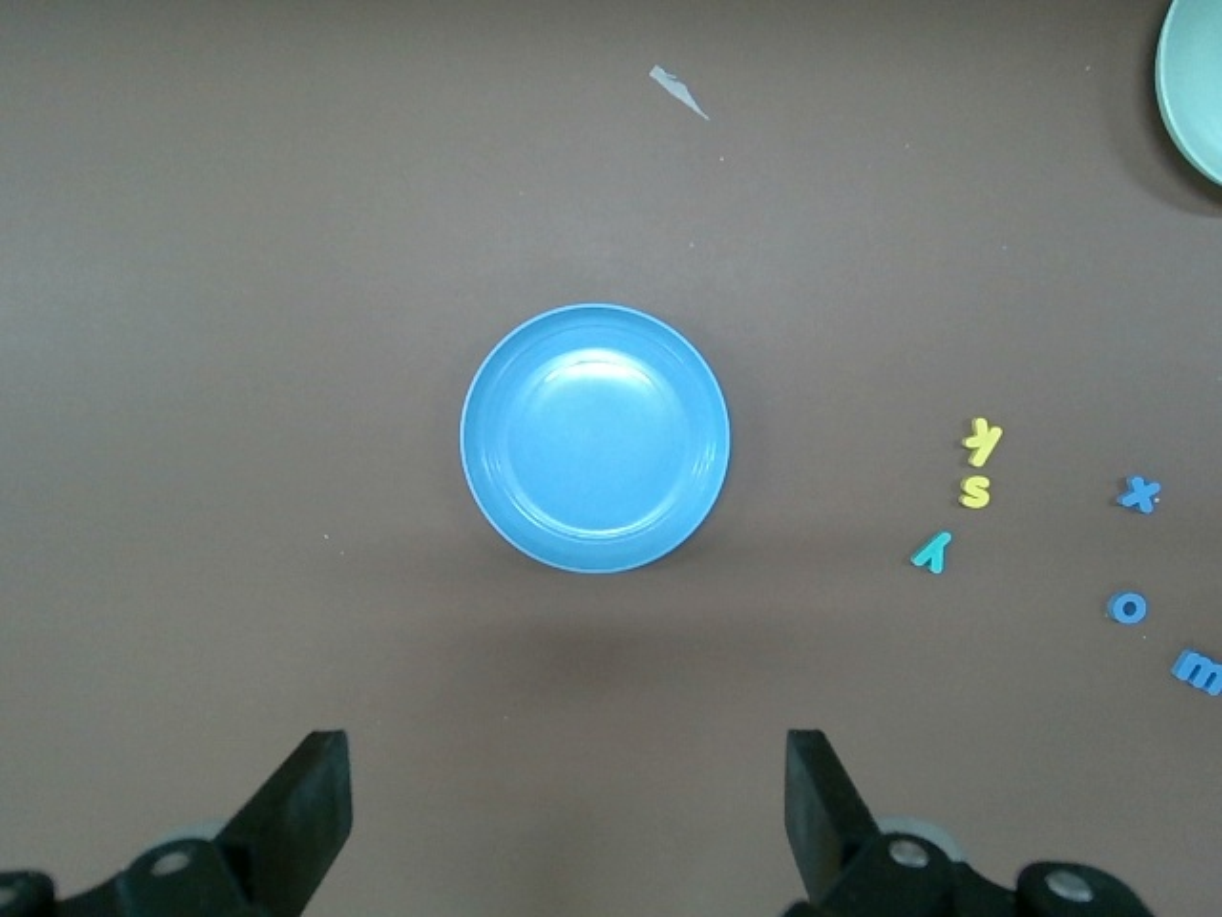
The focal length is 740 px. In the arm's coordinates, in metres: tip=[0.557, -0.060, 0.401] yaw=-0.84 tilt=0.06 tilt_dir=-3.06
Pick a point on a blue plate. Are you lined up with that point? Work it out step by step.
Blue plate: at (596, 421)
Going straight down, the gripper lands at: (623, 476)
Error right in the image ≈ -0.020 m
Error up in the image ≈ 0.042 m
Image right, in the arm's axes = (cos(yaw), sin(yaw)) = (cos(-0.84), sin(-0.84)) = (0.667, -0.745)
Image up, in the arm's axes = (-sin(yaw), cos(yaw)) = (0.745, 0.667)
Move = error right × image right + error up × image up = -0.020 × (0.667, -0.745) + 0.042 × (0.745, 0.667) = (0.018, 0.043) m
Goal = tip + move = (0.557, -0.060) + (0.018, 0.043) = (0.575, -0.017) m
Distance to move = √(0.018² + 0.043²) = 0.047 m
Lined up (within 0.02 m)? 0.047 ≥ 0.02, so no
